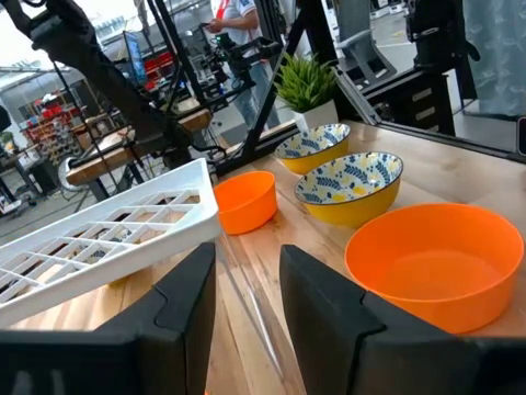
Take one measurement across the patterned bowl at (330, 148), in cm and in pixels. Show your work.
Real span ≈ 11.8 cm
Edge pixels: (282, 162), (350, 131)
Apparent span = √((350 - 282)² + (162 - 131)²) = 75 px
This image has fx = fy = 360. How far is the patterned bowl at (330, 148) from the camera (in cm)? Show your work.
Distance from the camera = focal length · real span / apparent span = 360 · 11.8 / 75 = 56.6 cm
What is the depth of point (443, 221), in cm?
30.8
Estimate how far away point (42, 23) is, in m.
0.517
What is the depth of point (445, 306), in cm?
22.8
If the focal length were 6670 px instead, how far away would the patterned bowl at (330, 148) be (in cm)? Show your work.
Distance from the camera = focal length · real span / apparent span = 6670 · 11.8 / 75 = 1049.4 cm
